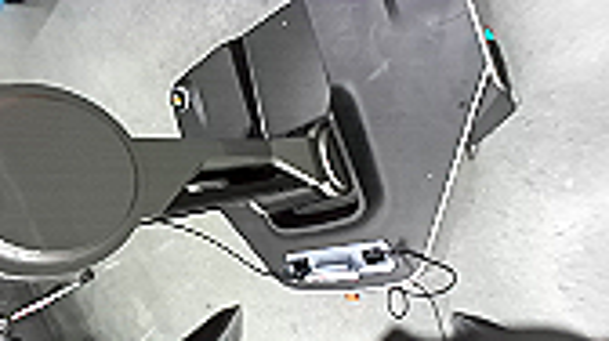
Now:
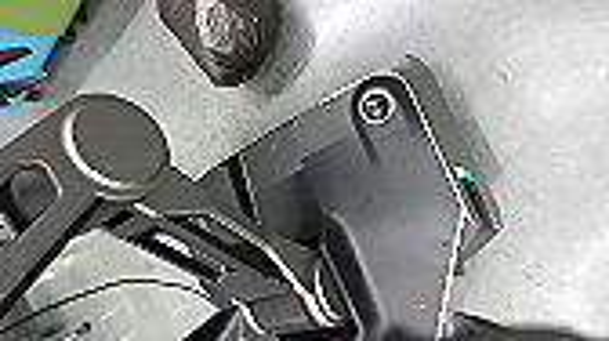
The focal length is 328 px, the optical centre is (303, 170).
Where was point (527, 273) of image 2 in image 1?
[528, 179]
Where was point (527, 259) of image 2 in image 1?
[531, 164]
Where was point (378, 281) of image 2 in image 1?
[386, 152]
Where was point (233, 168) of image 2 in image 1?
[237, 52]
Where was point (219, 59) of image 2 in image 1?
out of view
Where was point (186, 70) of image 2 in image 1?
out of view
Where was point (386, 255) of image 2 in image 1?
[397, 125]
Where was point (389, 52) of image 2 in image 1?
out of view
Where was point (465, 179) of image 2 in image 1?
[491, 43]
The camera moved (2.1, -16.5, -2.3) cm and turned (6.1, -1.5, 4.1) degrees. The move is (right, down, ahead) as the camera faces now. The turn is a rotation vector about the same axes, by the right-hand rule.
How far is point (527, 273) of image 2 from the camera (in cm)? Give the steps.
In image 1: (528, 179)
Lens distortion: small
Corrected for the turn = (528, 179) rotated by (-6.1, 1.5, -4.1) degrees = (544, 198)
Shift in y = 198 - 273 = -75 px
Pixels from centre = 198 - 170 = 28 px
Depth = (focal length * move down - pixels from centre * move ahead) / shift = (328 * (-16.5) - 28 * (-2.3)) / (-75) = (-5412 - (-64.4)) / (-75) = -5347.6 / (-75) = 71.3 cm
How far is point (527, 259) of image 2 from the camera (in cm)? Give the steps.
In image 1: (531, 164)
Lens distortion: small
Corrected for the turn = (531, 164) rotated by (-6.1, 1.5, -4.1) degrees = (544, 182)
Shift in y = 182 - 259 = -77 px
Pixels from centre = 182 - 170 = 12 px
Depth = (focal length * move down - pixels from centre * move ahead) / shift = (328 * (-16.5) - 12 * (-2.3)) / (-77) = (-5412 - (-27.6)) / (-77) = -5384.4 / (-77) = 69.9 cm
